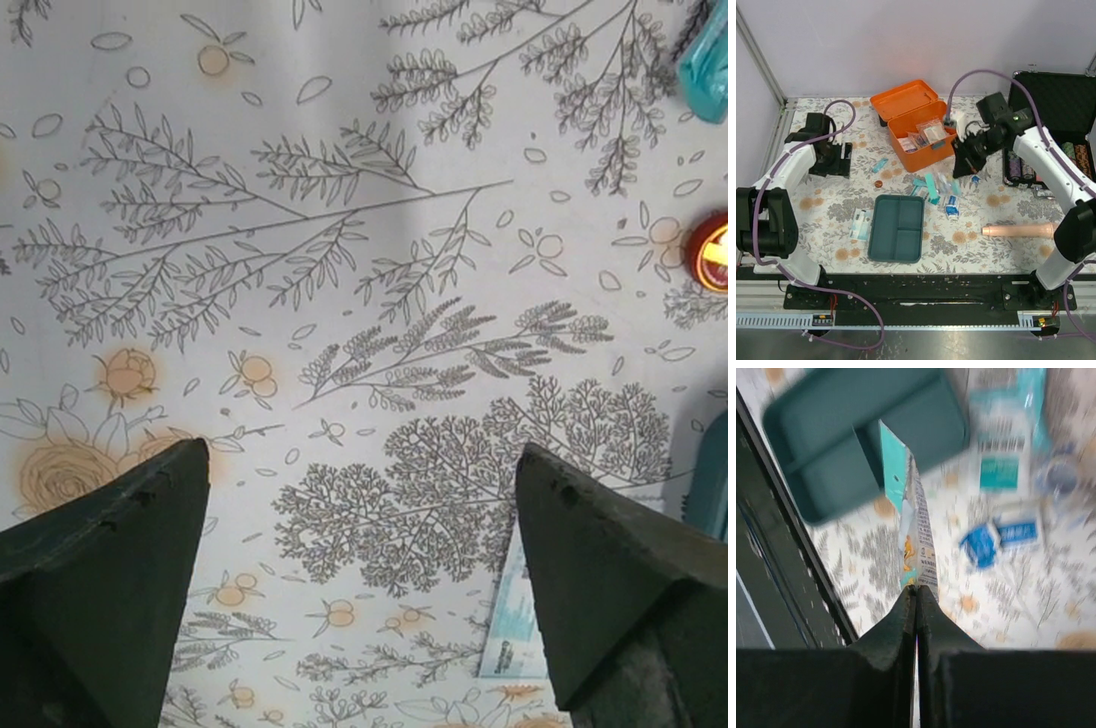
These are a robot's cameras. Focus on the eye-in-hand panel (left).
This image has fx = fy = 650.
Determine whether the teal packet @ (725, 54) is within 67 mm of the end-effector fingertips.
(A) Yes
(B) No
(B) No
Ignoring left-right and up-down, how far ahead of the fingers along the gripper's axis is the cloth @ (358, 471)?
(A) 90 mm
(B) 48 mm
(B) 48 mm
